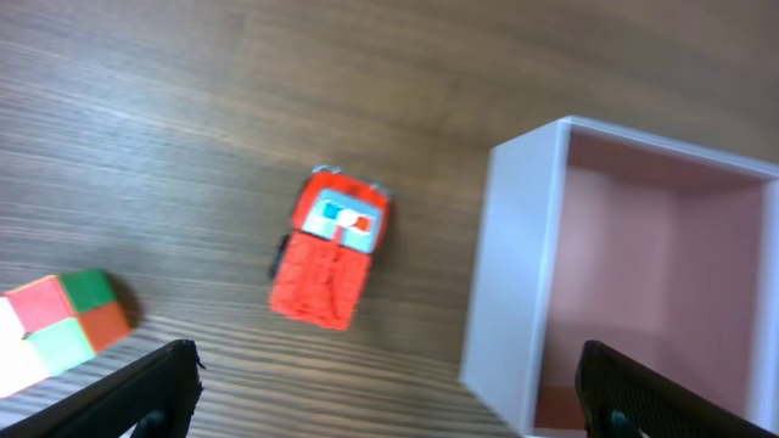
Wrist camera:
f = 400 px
Taking its longest dimension, the red toy at column 320, row 267 measures about 0.09 meters.
In reality, the red toy at column 320, row 267 is 0.05 meters wide.
